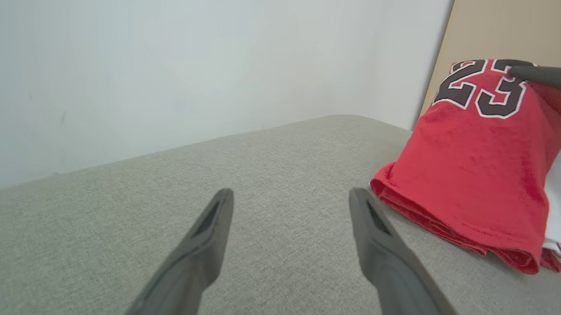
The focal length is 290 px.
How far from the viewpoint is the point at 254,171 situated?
303 millimetres

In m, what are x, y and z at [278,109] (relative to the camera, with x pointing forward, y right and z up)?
(0.693, -0.005, 0.109)

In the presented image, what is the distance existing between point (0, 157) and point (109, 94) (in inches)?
6.79

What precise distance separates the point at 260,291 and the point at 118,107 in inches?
17.47

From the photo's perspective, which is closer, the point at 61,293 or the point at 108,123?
the point at 61,293

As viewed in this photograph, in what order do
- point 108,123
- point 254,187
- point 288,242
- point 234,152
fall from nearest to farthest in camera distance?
point 288,242 < point 254,187 < point 234,152 < point 108,123

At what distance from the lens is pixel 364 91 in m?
0.857

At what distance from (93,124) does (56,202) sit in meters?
0.300

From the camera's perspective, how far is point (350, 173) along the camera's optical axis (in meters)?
0.327

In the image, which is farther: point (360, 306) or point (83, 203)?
point (83, 203)

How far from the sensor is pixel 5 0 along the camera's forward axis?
1.207 feet

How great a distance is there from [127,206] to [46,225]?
50 millimetres

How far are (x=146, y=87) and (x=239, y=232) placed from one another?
1.306 feet

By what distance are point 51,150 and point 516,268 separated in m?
0.584

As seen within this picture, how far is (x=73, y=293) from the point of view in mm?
139

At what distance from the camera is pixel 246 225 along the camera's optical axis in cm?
21.1

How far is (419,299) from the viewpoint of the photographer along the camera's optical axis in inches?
2.41

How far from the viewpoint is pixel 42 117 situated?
0.426 m

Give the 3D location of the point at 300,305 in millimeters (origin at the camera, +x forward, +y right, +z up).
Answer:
(151, 11, -81)

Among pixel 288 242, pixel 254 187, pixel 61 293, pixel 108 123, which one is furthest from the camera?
pixel 108 123

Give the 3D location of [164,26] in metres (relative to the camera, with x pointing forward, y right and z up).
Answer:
(0.496, -0.187, 0.211)

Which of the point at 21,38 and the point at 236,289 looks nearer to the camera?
the point at 236,289

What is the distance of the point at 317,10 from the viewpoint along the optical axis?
26.34 inches
